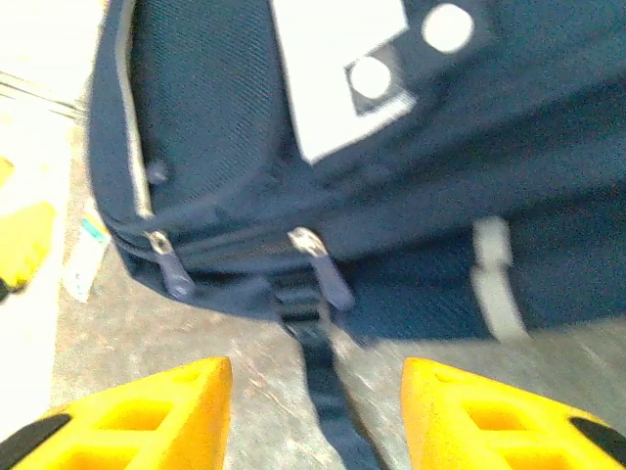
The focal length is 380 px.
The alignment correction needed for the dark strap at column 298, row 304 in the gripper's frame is 1.0 centimeters left and 4.4 centimeters down.
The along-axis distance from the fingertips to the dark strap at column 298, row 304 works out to 8.8 centimeters.
